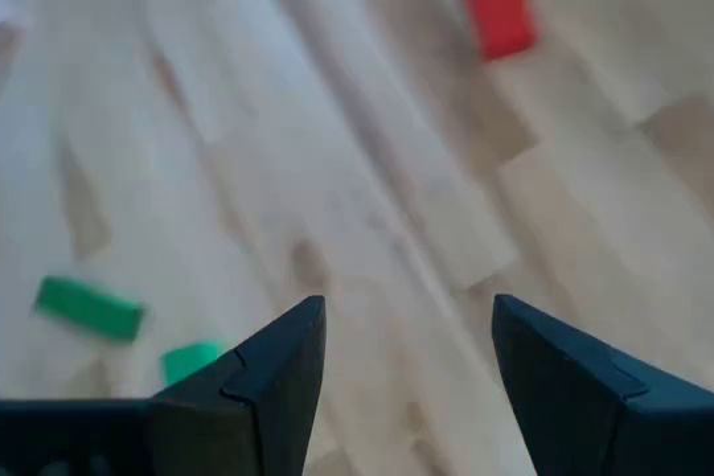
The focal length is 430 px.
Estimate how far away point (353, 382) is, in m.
0.245
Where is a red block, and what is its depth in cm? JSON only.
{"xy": [507, 33], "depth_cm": 24.0}
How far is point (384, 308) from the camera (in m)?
0.247
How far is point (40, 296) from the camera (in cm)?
28.7
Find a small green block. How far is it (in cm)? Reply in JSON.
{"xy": [72, 302], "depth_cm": 28.1}
